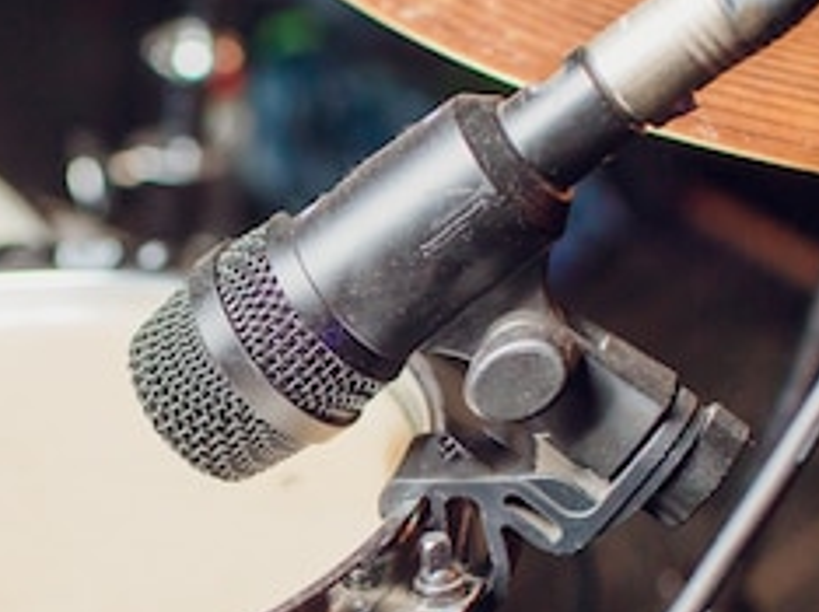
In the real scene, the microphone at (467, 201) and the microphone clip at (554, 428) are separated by 0.061 meters, point to point.
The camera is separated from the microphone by 0.539 meters.
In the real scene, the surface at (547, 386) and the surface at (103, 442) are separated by 0.147 meters, point to point.
